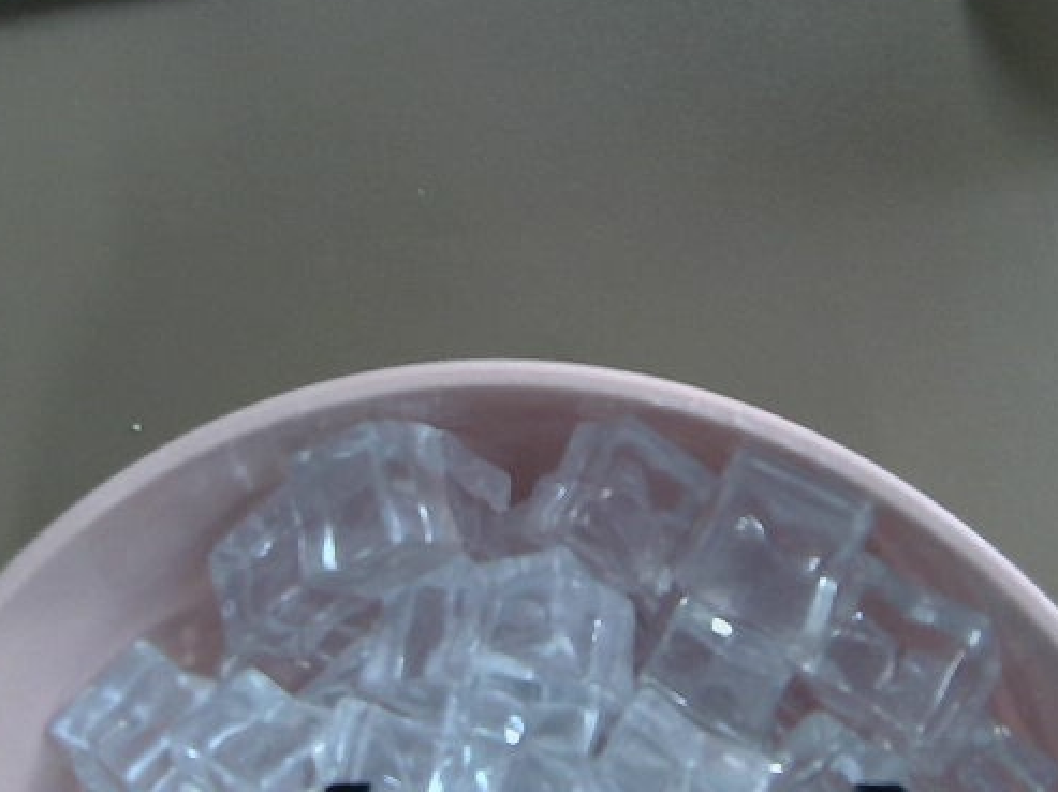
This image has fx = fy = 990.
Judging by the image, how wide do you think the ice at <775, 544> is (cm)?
2.3 centimeters
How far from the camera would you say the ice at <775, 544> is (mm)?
153 millimeters
